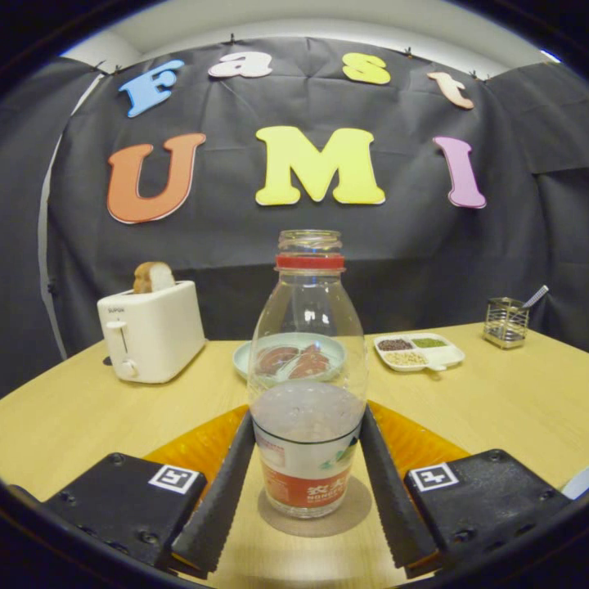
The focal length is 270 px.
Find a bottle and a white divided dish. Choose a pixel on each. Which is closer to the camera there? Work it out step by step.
Bottle: pixel (307, 370), depth ≈ 10.0 cm
White divided dish: pixel (441, 357), depth ≈ 42.7 cm
Depths: 10.0 < 42.7
Closer to the camera: bottle
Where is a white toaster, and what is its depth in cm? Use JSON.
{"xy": [150, 320], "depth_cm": 35.2}
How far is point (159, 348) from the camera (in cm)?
36.5
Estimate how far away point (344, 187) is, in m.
0.636
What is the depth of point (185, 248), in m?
0.612
